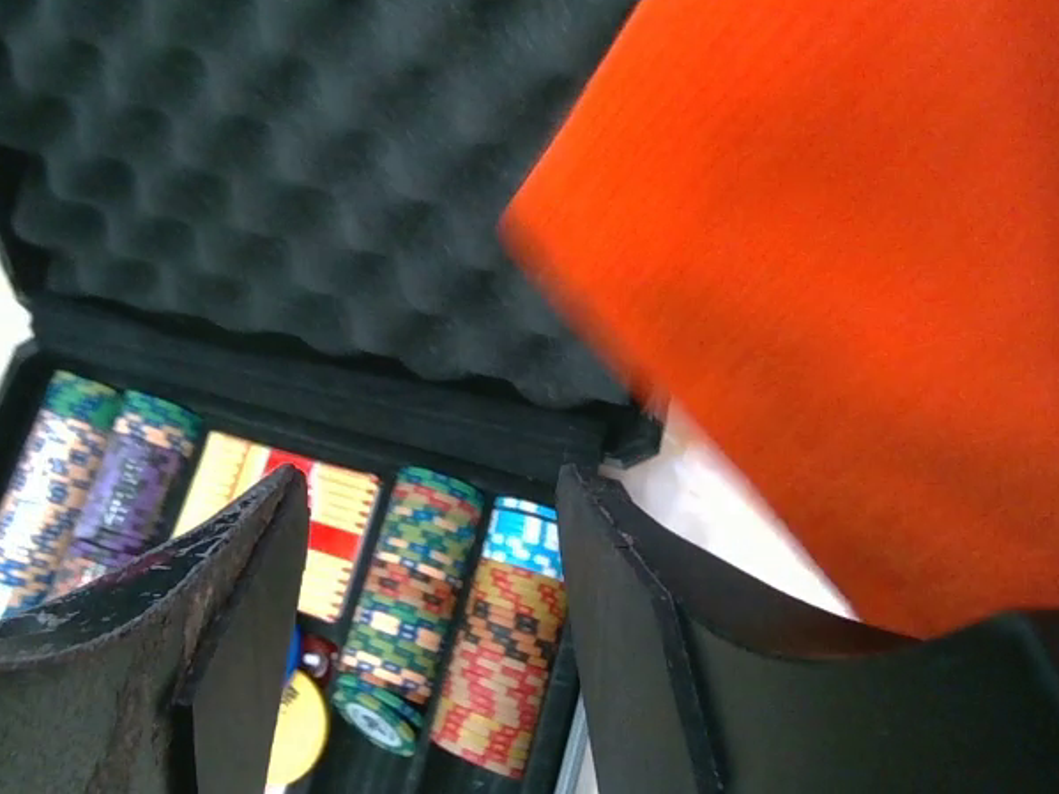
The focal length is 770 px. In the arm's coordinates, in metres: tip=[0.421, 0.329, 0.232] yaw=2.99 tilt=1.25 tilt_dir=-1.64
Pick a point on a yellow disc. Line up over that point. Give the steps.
Yellow disc: at (303, 706)
Spot straight below the gripper: (542, 577)
Error right in the picture ≈ -0.106 m
Error up in the picture ≈ -0.049 m
Picture right, in the arm's axes = (cos(yaw), sin(yaw)) = (cos(2.99), sin(2.99)) = (-0.989, 0.151)
Picture up, in the arm's axes = (-sin(yaw), cos(yaw)) = (-0.151, -0.989)
Move = error right × picture right + error up × picture up = -0.106 × (-0.989, 0.151) + (-0.049) × (-0.151, -0.989) = (0.112, 0.032) m
Goal = tip + move = (0.421, 0.329) + (0.112, 0.032) = (0.533, 0.361) m
Distance to move = √(0.112² + 0.032²) = 0.116 m
Lined up already (within 0.02 m)? 0.116 ≥ 0.02, so no
